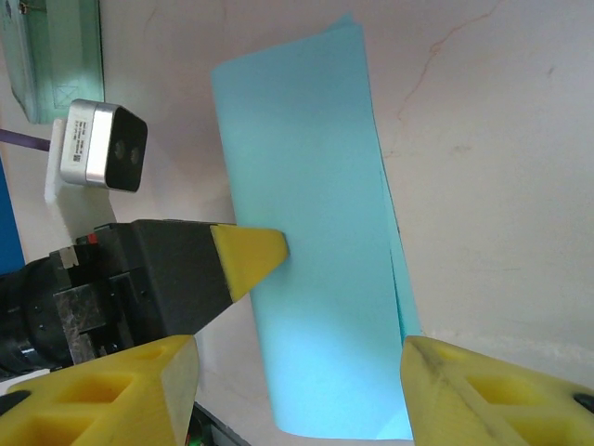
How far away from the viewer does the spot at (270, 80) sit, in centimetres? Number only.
20.2
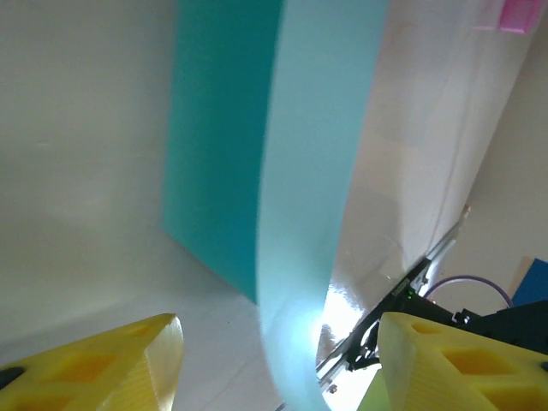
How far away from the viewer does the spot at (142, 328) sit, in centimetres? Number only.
8.2
